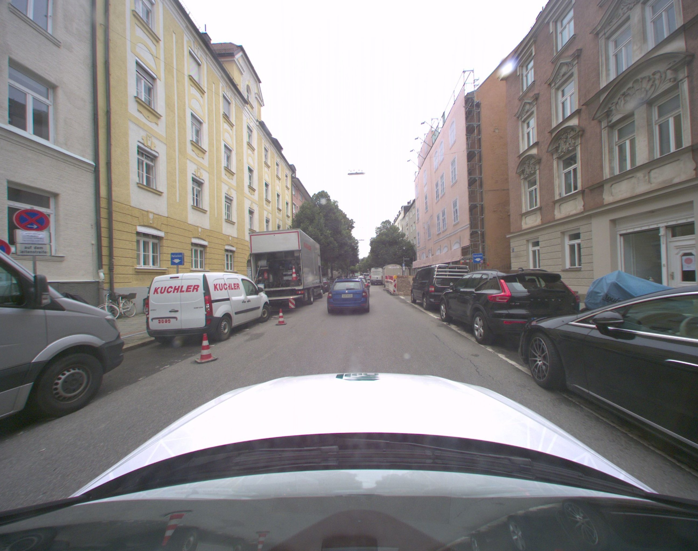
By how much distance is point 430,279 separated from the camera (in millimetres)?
11038

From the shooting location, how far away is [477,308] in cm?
613

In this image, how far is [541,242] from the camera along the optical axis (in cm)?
1381

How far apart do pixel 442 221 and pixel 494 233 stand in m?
7.22

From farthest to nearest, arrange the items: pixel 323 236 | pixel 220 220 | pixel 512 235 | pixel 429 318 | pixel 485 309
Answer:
pixel 323 236 > pixel 220 220 > pixel 512 235 > pixel 429 318 > pixel 485 309

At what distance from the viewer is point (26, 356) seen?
2713 mm

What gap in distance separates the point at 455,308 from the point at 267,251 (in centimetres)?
914

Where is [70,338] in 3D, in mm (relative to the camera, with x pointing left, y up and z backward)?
(3414, -768, -3143)

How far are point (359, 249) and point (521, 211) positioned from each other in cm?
3100

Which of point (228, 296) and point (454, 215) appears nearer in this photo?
point (228, 296)

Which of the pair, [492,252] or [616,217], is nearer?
[616,217]

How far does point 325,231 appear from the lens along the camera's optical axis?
29608 mm

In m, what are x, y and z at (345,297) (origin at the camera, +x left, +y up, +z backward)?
(0.33, -0.90, -10.04)

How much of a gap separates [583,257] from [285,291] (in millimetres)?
13674

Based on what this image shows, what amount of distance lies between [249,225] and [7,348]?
22151 millimetres

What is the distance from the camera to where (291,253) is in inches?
587

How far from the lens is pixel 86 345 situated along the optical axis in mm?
3491

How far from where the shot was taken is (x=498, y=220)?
19725mm

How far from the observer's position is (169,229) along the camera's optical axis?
13.4 m

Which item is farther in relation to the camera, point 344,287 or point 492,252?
point 492,252

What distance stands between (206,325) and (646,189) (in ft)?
45.2

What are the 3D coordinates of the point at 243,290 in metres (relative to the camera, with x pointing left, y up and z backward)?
(3.35, -0.49, -7.92)

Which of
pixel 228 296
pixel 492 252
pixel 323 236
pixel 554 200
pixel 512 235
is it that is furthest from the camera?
pixel 323 236
